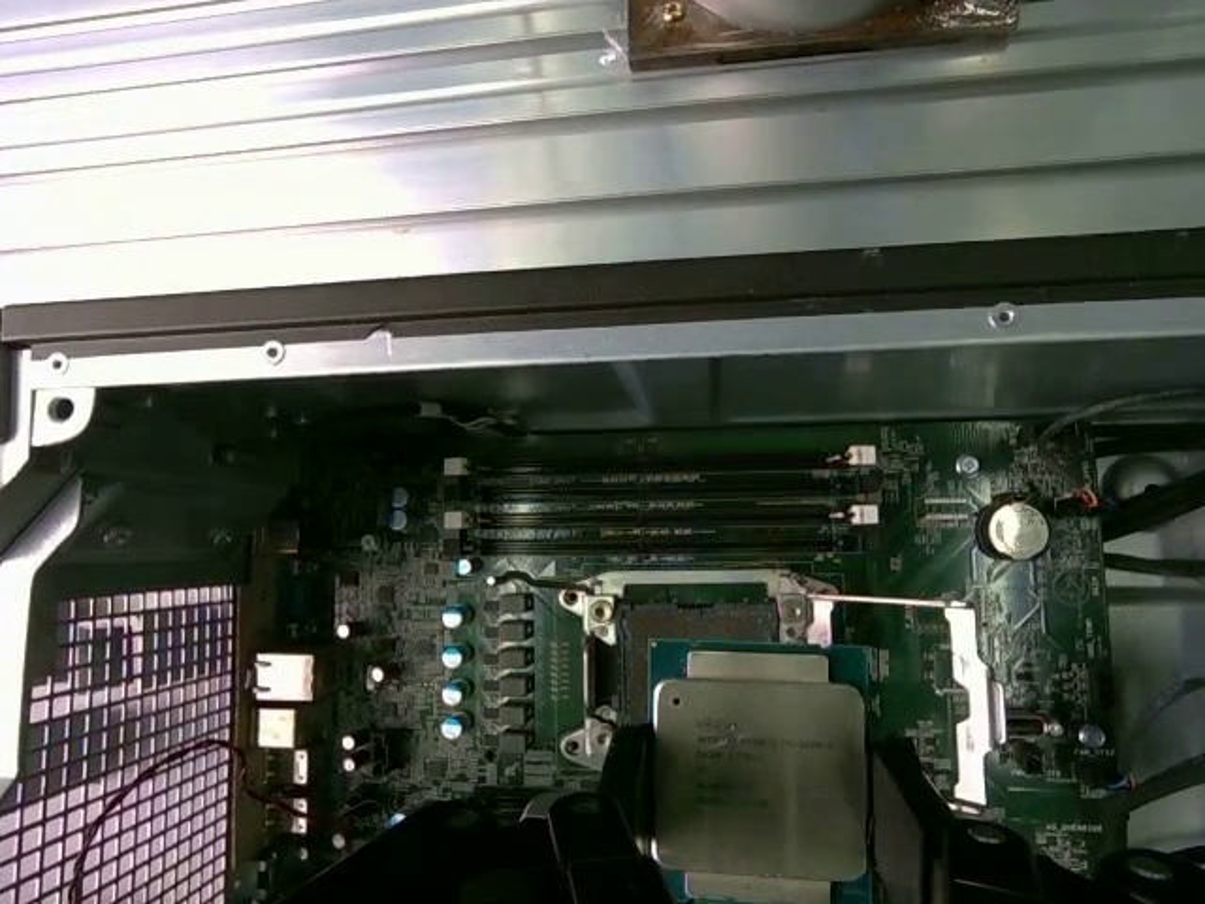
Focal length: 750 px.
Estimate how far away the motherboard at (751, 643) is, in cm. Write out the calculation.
Real span ≈ 29.5 cm
Opposite edges: (298, 640), (1107, 647)
Span in pixels = √((1107 − 298)² + (647 − 640)²) = 809 px
Distance from the camera = focal length × real span ÷ span in pixels = 750 × 29.5 ÷ 809 = 27.3 cm
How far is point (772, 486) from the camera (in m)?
0.274
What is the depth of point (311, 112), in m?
0.346
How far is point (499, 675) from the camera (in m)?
0.286
